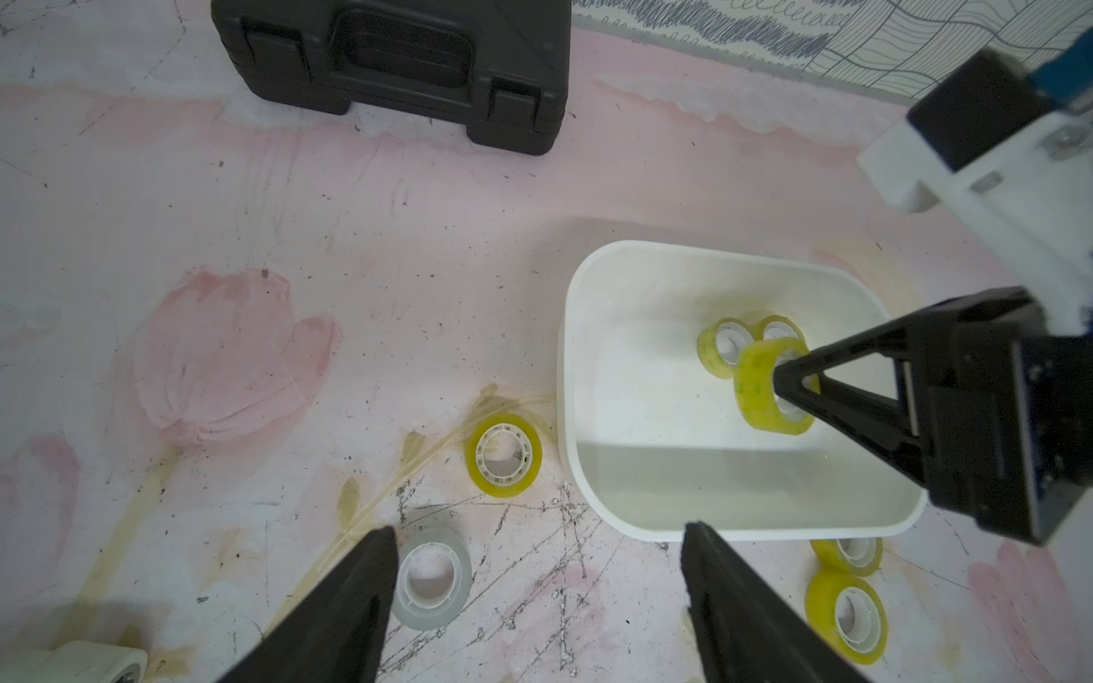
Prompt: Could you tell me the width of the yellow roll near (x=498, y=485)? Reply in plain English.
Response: My estimate is 4.7 centimetres.

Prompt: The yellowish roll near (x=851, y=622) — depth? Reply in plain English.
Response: Looks like 27.0 centimetres.

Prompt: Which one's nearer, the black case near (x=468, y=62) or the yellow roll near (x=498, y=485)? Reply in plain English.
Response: The yellow roll is in front.

